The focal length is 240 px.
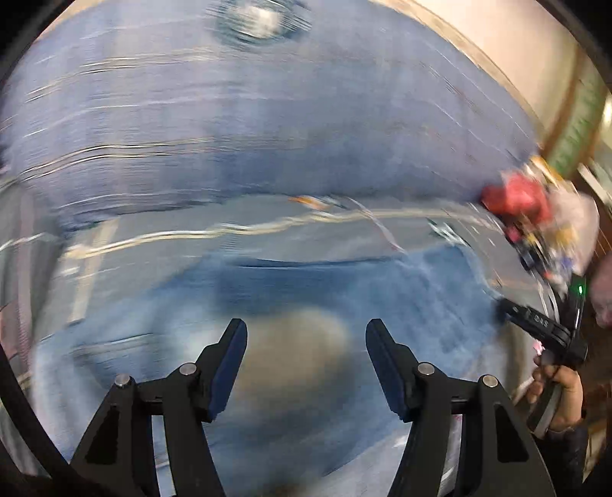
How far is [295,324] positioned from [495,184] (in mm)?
803

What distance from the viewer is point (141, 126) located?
0.269 metres

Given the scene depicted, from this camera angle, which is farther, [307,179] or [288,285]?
[307,179]

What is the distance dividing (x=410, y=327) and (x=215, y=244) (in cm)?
27.9

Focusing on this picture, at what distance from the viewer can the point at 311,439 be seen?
6.42 inches

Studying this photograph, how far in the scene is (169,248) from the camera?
30.2 cm

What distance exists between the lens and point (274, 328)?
0.736ft

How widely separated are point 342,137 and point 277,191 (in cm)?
16.5

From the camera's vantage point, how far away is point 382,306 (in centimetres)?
26.3

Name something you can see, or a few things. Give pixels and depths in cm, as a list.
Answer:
- jeans (344,306): 25.7 cm

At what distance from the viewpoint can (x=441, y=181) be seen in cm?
54.8

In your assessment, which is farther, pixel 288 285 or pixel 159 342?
pixel 288 285

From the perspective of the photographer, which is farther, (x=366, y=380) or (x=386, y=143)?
(x=386, y=143)

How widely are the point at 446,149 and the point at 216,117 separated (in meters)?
0.550

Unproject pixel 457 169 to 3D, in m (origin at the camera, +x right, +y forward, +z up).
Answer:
(0.440, 0.538, 0.264)

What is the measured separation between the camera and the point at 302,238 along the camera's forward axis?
0.339 metres

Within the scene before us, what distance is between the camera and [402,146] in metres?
0.452

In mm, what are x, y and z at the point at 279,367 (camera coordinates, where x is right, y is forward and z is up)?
(-23, 200, -97)
